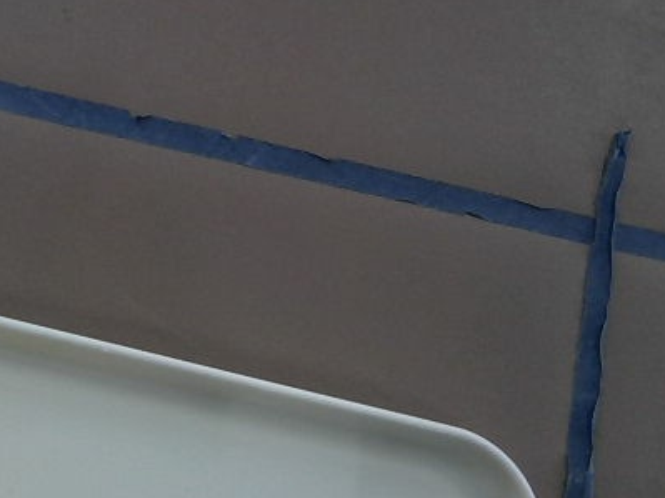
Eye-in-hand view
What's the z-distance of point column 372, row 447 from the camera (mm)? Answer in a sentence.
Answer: Relative to the camera, point column 372, row 447 sits at a depth of 244 millimeters.
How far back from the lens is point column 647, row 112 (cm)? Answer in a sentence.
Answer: Looking through the camera, point column 647, row 112 is about 29.1 centimeters away.
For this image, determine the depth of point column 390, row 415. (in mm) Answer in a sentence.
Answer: Measured from the camera, point column 390, row 415 is 242 millimeters away.
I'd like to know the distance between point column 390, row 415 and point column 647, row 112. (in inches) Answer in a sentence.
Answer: The actual distance between point column 390, row 415 and point column 647, row 112 is close to 5.8 inches.
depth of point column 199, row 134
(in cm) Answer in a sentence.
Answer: The camera sees point column 199, row 134 at a depth of 25.5 centimeters.
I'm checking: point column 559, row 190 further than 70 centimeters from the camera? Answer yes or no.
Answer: No
